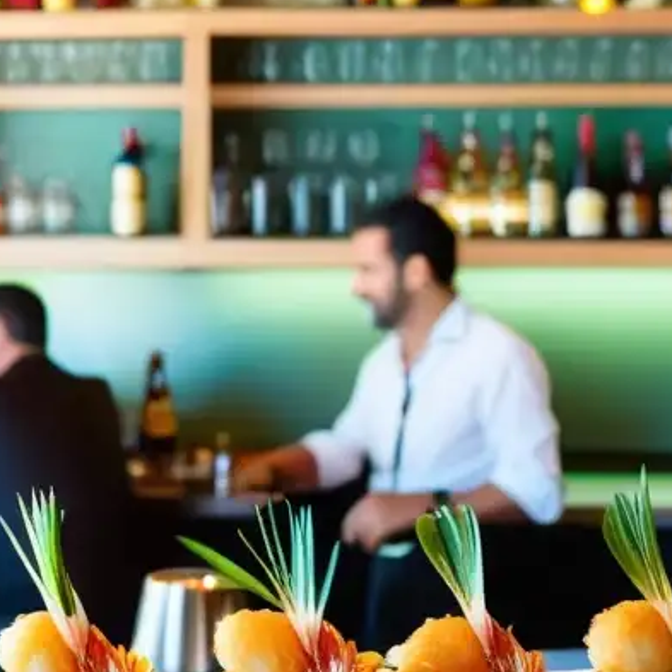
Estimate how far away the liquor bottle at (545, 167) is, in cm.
420.3
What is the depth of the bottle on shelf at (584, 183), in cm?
411.3
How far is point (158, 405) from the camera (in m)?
4.439
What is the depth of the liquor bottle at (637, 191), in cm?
424.2
